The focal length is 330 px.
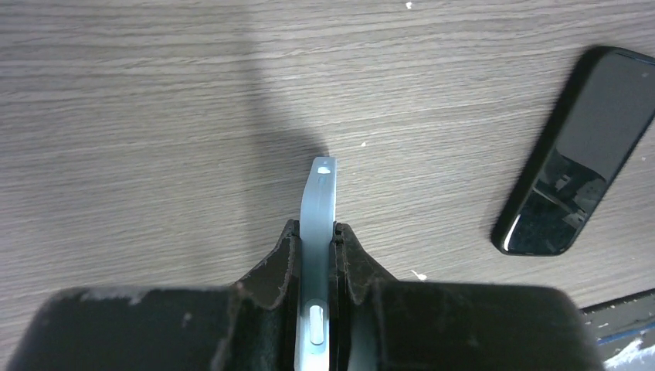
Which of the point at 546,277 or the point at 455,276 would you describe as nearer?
the point at 455,276

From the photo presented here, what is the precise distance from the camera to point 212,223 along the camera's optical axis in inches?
7.45

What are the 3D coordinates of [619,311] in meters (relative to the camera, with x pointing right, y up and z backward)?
(0.326, -0.140, -0.370)

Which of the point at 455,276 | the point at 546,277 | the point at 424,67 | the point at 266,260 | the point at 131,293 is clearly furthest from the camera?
the point at 546,277

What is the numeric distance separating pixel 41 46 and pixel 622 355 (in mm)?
630

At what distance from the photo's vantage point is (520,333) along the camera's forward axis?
32 mm

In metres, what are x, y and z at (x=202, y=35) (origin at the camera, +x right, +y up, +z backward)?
(-0.055, 0.066, -0.146)

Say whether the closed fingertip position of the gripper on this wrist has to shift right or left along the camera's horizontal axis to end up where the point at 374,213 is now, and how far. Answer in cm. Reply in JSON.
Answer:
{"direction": "right", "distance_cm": 3.3}

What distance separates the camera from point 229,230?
0.638ft

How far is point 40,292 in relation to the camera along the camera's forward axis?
0.596 ft

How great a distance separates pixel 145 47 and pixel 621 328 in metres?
0.545

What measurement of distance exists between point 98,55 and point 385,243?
0.190m

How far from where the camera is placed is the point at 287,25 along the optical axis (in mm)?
153

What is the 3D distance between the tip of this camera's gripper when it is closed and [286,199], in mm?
51

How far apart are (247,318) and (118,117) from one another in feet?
0.482

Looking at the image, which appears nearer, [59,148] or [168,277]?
[59,148]

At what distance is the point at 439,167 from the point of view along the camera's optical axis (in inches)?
8.37

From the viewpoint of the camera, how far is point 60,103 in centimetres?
14.4

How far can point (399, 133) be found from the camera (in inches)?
7.65

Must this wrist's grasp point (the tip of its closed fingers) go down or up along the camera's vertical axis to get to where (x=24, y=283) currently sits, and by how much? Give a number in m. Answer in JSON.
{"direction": "down", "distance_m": 0.033}

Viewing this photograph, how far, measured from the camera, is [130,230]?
7.04 inches

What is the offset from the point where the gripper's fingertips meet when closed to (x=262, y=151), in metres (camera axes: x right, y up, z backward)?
(-0.031, 0.037, -0.028)

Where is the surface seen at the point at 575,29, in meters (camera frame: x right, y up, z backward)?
(0.144, 0.091, -0.193)

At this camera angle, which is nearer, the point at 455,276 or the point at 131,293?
the point at 131,293

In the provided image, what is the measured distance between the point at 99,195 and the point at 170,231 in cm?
3.9

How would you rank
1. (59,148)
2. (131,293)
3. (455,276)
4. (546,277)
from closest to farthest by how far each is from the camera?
(131,293)
(59,148)
(455,276)
(546,277)

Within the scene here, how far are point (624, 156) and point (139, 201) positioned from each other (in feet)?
1.040
